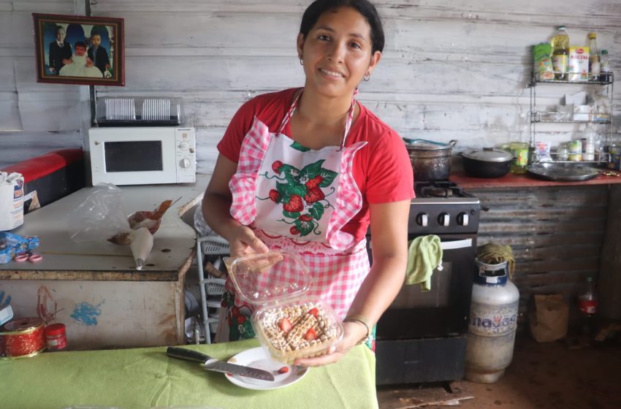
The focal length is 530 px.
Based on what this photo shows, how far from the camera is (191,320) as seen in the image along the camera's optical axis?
2.79 meters

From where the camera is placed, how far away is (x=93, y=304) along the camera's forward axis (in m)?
1.36

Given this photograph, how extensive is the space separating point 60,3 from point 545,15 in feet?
9.37

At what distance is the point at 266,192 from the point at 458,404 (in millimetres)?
2041

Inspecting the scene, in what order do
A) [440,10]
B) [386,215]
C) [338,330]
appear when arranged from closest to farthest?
[338,330] → [386,215] → [440,10]

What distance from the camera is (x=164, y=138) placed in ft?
9.18

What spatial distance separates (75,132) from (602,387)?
3.33 meters

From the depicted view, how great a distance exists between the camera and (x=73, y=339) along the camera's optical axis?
1.37 m

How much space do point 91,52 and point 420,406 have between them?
104 inches

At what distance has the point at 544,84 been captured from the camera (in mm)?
3346

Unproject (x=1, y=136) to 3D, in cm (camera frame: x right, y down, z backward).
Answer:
(-178, -39, -305)

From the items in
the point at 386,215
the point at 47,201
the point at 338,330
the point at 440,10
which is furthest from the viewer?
the point at 440,10

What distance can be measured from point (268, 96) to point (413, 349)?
6.33 ft

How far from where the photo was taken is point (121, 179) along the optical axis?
9.18 ft

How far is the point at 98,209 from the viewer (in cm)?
177

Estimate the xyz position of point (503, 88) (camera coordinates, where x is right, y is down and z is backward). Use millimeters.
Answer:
(1215, -728, -3324)

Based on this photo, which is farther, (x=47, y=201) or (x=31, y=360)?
(x=47, y=201)

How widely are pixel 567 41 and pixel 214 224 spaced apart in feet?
9.29

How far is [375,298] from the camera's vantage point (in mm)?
1194

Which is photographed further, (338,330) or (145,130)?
(145,130)

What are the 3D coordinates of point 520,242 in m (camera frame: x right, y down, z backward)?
(1.40, 0.26, -3.53)

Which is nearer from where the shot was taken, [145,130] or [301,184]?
[301,184]

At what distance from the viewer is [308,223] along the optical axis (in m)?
1.38
